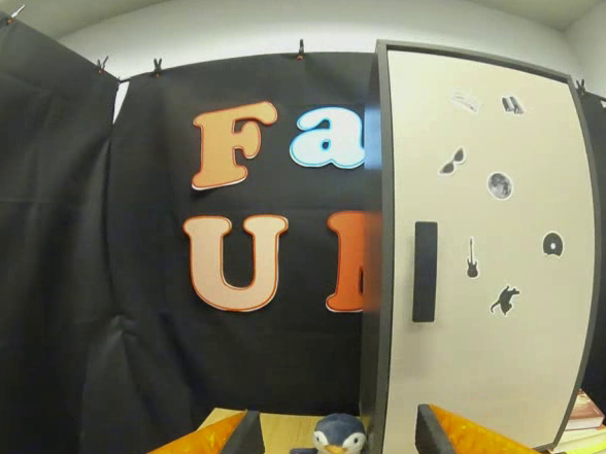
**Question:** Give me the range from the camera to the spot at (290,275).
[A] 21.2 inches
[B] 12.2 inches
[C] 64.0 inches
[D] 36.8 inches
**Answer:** D

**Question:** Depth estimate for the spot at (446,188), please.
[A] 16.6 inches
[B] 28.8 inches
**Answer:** A

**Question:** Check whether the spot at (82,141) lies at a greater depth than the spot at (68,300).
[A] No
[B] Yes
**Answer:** B

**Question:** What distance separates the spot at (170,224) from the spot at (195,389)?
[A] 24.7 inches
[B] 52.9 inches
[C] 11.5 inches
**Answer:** A

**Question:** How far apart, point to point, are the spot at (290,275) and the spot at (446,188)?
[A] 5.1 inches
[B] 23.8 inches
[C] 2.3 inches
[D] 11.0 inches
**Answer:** B

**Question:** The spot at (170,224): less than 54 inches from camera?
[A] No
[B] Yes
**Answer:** B

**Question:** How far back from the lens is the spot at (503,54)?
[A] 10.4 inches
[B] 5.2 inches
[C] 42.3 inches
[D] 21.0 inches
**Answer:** C

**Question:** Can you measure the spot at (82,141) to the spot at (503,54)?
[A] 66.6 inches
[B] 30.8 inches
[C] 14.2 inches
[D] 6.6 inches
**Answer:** A

